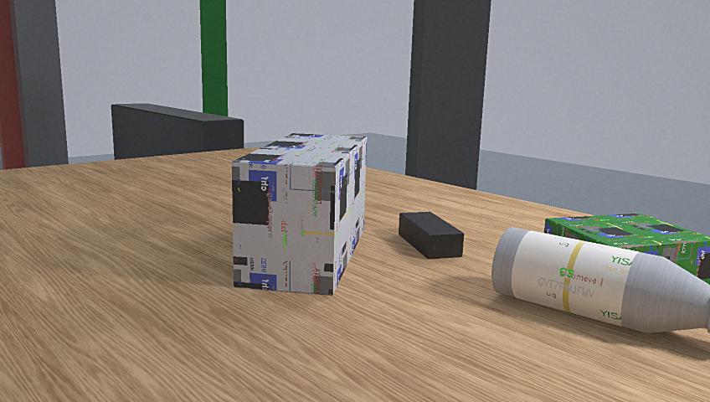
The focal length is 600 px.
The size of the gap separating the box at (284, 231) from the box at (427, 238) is 3.5 cm.
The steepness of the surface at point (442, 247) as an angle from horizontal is 90 degrees.
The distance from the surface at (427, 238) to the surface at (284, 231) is 14.5 cm.
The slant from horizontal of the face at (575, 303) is 64 degrees.
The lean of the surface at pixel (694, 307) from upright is 10 degrees.
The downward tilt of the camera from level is 13 degrees.
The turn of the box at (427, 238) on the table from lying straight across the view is 75 degrees.
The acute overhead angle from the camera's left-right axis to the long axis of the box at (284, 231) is 82 degrees.
